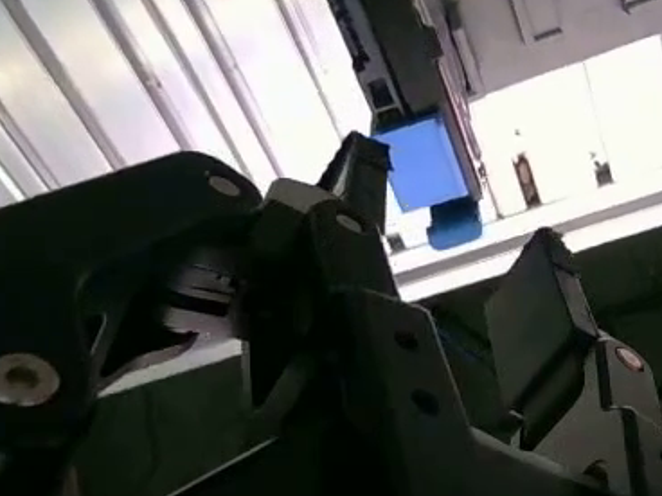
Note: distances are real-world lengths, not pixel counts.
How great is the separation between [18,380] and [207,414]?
5.078 feet

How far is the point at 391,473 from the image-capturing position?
0.072 metres

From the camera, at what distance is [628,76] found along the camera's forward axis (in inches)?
13.42

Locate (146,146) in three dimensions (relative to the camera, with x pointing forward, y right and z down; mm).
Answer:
(384, -95, -53)

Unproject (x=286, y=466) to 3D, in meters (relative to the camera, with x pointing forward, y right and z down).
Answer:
(0.078, -0.005, 0.024)

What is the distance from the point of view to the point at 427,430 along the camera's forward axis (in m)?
0.077

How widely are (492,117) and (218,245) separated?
28.0 cm

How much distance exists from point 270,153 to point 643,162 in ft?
0.648

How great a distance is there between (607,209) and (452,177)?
0.710 feet

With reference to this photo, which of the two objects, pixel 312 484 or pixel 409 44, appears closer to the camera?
pixel 312 484

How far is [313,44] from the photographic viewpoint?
34.6 cm

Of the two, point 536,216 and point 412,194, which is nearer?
point 412,194

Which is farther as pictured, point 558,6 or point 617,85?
point 617,85

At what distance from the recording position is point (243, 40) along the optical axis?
34.8cm

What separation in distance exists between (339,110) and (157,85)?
9.1cm

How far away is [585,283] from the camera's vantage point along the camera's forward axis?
4.506ft

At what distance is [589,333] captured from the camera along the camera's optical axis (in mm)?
124

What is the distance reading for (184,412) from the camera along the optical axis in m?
1.562

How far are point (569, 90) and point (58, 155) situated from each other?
0.876 ft

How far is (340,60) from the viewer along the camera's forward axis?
0.349 m

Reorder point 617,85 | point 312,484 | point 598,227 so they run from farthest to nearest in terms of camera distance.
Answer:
point 598,227 > point 617,85 > point 312,484

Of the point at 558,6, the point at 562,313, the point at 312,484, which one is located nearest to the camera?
the point at 312,484

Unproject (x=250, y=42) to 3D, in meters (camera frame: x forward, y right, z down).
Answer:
(0.348, -0.038, -0.099)
